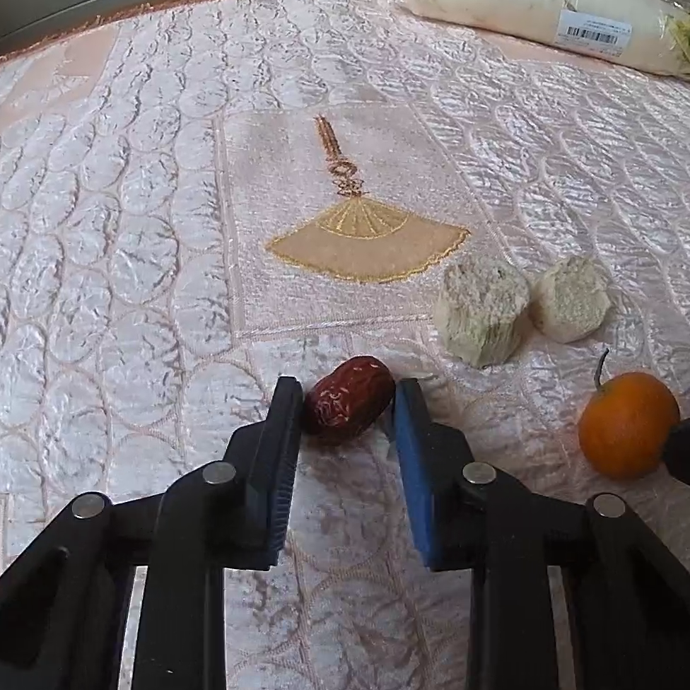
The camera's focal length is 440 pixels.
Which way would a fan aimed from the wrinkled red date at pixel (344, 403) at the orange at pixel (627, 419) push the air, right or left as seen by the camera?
right
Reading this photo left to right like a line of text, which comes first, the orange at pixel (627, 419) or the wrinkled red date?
the wrinkled red date
